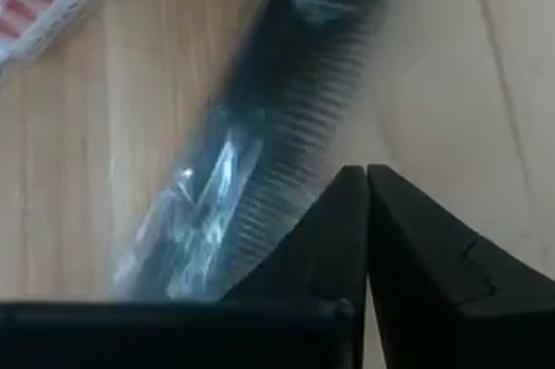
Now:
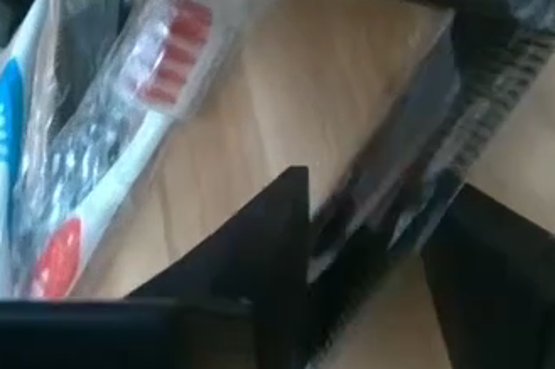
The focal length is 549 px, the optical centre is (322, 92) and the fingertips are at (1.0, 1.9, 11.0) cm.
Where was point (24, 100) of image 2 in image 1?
out of view
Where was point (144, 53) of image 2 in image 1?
out of view
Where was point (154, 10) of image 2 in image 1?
out of view
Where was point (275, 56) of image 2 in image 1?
[141, 18]
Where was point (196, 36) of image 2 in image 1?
out of view
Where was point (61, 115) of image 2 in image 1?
out of view
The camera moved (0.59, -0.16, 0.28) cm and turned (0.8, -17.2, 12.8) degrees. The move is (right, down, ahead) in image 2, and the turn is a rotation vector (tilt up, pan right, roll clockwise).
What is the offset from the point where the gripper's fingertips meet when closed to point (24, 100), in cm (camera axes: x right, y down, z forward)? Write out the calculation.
Same point in image 1: out of view, so can't triangulate
Depth ~ 15.9 cm
Right of the camera = (x - centre x) * depth / focal length = (24 - 322) * 15.9 / 549 = -8.6 cm
Down from the camera = (y - centre y) * depth / focal length = (100 - 92) * 15.9 / 549 = 0.2 cm
From the fingertips = (right, down, depth) - fingertips = (-8.6, 0.2, 15.9) - (1.0, 1.9, 11.0) = (-9.6, -1.7, 4.9) cm
Between the fingers? no
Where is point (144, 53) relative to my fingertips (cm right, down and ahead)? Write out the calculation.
Same point in image 1: out of view, so can't triangulate
Depth ~ 13.7 cm
Right of the camera = (x - centre x) * depth / focal length = (144 - 322) * 13.7 / 549 = -4.4 cm
Down from the camera = (y - centre y) * depth / focal length = (53 - 92) * 13.7 / 549 = -1.0 cm
From the fingertips = (right, down, depth) - fingertips = (-4.4, -1.0, 13.7) - (1.0, 1.9, 11.0) = (-5.4, -2.9, 2.7) cm
Between the fingers? no
